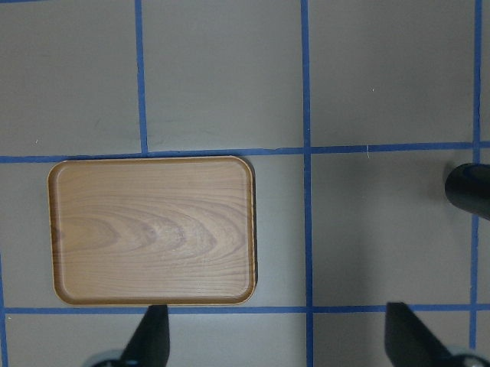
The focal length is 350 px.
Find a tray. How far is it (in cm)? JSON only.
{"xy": [157, 231], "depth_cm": 53.8}
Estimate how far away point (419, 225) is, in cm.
52.0
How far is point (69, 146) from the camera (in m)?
0.538
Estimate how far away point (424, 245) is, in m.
0.522
